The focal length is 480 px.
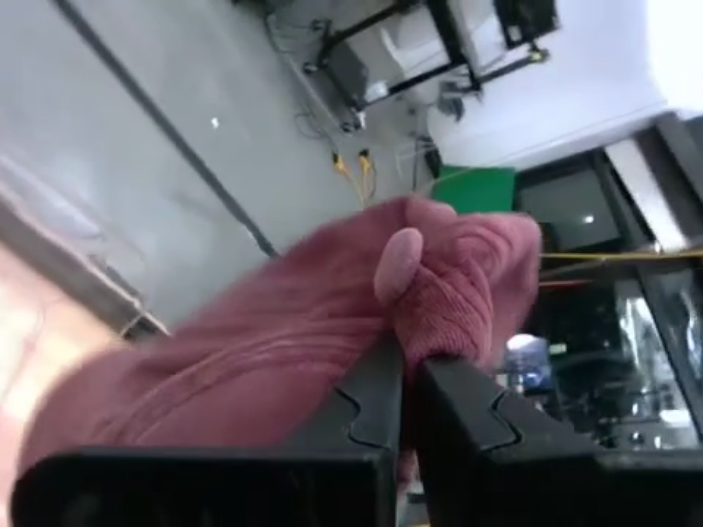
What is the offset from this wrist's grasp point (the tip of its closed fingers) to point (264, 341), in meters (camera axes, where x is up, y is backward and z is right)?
(0.002, -0.001, -0.029)

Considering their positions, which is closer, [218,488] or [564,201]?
[218,488]

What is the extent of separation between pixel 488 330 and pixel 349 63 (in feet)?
11.171

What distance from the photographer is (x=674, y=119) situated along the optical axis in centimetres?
369.7

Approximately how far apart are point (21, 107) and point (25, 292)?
132.5cm

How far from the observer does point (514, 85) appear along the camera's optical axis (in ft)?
12.099

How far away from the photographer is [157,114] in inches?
73.15

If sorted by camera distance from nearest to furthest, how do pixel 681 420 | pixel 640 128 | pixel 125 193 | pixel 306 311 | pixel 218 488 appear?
pixel 218 488 < pixel 306 311 < pixel 125 193 < pixel 681 420 < pixel 640 128

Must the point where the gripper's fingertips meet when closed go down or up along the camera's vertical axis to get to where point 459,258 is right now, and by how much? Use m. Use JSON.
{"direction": "up", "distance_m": 0.021}

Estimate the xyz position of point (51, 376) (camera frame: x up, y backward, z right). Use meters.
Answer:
(-0.088, -0.358, -0.231)

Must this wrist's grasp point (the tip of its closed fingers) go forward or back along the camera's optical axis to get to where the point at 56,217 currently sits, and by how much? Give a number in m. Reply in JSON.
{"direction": "forward", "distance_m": 0.273}

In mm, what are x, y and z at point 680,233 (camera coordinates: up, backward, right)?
(215, -3407, 2353)

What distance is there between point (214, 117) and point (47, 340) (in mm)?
2000

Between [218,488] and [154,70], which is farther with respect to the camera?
[154,70]

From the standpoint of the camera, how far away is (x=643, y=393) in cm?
325.8

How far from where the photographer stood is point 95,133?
5.178ft

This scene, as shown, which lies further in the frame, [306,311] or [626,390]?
[626,390]

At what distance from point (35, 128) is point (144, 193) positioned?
39.7 centimetres

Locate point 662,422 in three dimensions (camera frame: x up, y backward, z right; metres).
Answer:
(-1.038, -3.089, 2.031)

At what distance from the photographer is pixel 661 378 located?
323.3 cm

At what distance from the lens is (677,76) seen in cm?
338.3

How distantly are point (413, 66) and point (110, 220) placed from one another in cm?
276.9

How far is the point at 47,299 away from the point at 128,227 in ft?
4.416

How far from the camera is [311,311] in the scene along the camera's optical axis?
0.383ft

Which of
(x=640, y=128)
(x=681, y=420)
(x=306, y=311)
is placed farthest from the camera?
(x=640, y=128)

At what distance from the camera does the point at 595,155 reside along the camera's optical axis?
160.25 inches

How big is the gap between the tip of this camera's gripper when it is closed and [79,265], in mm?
373
